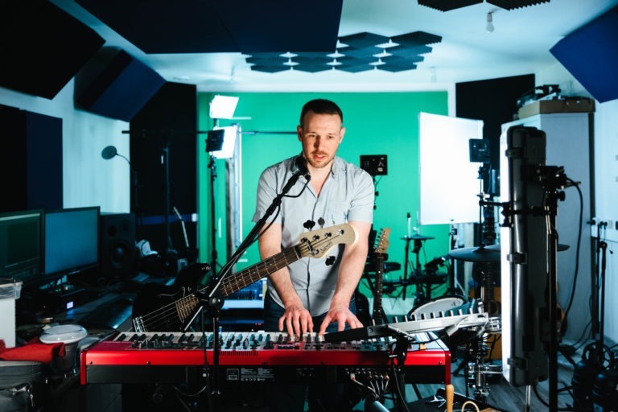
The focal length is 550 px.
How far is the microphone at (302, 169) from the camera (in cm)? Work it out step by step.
Edge pixels: (299, 155), (307, 180)
True span parallel to the image plane ≈ 9.3 cm
Span in the image = √((307 - 299)² + (180 - 155)²) = 26 px
Depth = focal length · true span / span in the image = 550 · 9.3 / 26 = 196.7 cm
